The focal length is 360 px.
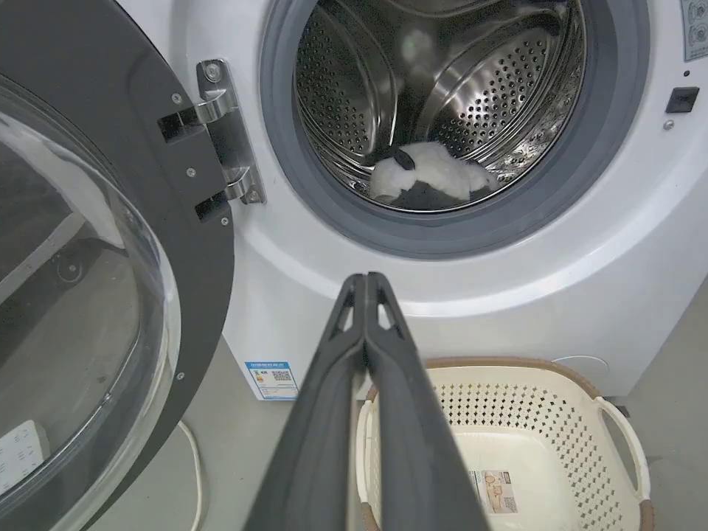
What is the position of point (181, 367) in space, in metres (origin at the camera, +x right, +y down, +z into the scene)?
(-0.164, 0.096, 0.344)

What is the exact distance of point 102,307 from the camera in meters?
0.289

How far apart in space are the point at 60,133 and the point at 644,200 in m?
0.500

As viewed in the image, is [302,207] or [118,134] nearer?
[118,134]

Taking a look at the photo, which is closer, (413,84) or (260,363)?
(260,363)

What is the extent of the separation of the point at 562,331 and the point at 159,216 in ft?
1.556

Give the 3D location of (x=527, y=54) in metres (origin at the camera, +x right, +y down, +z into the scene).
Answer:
(0.287, -0.351, 0.569)

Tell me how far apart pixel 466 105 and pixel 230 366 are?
2.201 ft

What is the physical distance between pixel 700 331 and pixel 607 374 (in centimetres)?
32.2

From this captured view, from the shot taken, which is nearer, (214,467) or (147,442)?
(147,442)

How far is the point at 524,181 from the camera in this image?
0.418 m

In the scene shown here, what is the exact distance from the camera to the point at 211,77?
313 millimetres

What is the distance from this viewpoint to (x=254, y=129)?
0.346m

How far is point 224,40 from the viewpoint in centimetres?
29.8

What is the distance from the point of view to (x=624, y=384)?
0.528 meters

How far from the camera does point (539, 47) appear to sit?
0.557 meters

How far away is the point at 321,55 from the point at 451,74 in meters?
0.230

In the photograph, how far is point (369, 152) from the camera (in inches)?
28.12

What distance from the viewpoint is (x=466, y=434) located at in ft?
1.834

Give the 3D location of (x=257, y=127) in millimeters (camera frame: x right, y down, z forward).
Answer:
(-94, -134, 345)

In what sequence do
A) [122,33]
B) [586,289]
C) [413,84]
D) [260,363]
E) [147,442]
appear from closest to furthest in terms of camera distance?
[122,33]
[147,442]
[586,289]
[260,363]
[413,84]

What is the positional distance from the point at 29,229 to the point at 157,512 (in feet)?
1.669

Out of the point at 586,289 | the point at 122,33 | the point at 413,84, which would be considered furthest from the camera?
the point at 413,84
